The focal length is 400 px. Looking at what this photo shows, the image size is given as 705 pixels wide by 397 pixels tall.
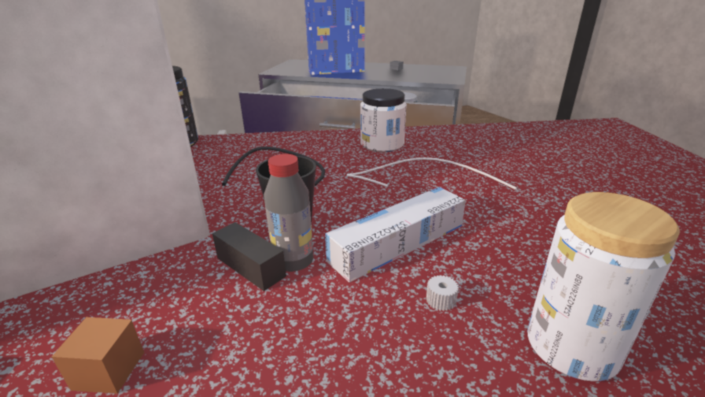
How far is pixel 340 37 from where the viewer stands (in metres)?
1.354

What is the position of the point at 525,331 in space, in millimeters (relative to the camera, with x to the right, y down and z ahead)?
(164, 126, 379)

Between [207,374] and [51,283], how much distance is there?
0.237 meters

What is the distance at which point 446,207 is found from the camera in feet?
1.638

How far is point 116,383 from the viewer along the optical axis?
32.5 centimetres

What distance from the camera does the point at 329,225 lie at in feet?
1.777

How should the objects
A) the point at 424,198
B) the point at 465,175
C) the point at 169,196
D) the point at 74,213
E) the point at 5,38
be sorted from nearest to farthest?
the point at 5,38, the point at 74,213, the point at 169,196, the point at 424,198, the point at 465,175

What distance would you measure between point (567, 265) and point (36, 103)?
478 millimetres

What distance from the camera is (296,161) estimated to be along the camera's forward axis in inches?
16.27

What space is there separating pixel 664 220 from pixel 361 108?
21.09 inches

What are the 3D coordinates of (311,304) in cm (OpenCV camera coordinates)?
(-4.3, 10.9, 41.3)

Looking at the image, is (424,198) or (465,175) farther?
(465,175)

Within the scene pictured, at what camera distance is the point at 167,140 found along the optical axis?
1.461 feet

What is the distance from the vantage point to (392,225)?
0.465 m

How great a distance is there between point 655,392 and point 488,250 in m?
0.207

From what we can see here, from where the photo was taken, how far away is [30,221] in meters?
0.406

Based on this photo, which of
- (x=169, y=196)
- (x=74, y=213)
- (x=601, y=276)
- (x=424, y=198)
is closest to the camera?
(x=601, y=276)

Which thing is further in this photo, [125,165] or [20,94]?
[125,165]

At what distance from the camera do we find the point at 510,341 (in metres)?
0.369

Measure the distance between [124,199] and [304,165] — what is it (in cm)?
21.3

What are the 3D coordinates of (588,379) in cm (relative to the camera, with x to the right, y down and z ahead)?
(19.2, 14.7, 32.5)

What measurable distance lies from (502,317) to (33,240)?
1.589ft
